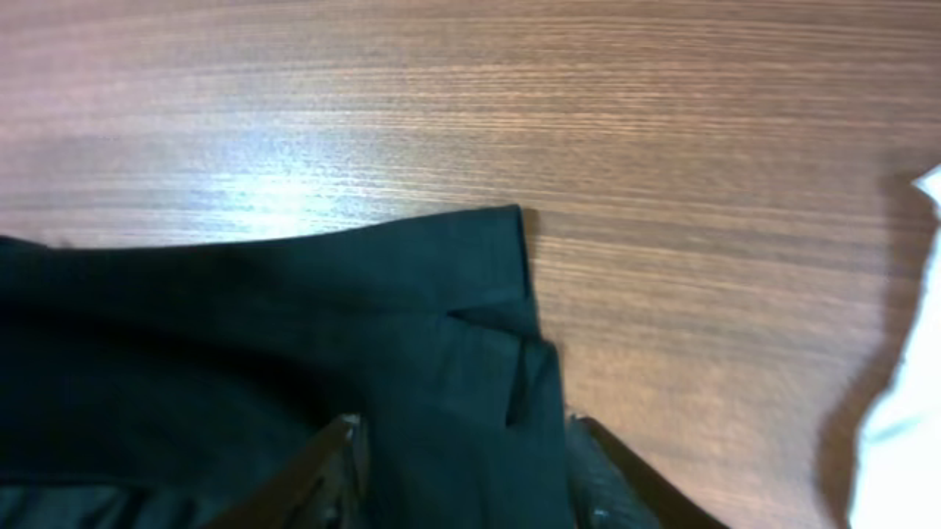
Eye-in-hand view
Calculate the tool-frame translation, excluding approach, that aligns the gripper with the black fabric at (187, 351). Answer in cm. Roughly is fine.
left by 18 cm; down by 11 cm
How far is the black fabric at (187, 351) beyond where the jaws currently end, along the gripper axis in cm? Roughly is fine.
roughly 18 cm
